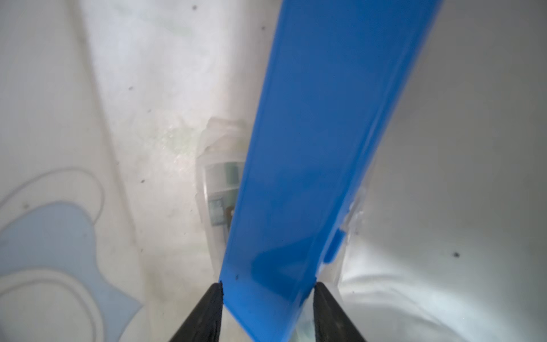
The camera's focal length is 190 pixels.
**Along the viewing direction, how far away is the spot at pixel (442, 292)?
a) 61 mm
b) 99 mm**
b

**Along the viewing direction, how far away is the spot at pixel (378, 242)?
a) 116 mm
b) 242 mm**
a

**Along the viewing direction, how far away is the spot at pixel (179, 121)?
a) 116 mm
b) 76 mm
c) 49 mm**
a

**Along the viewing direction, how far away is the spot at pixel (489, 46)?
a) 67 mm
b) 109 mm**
a

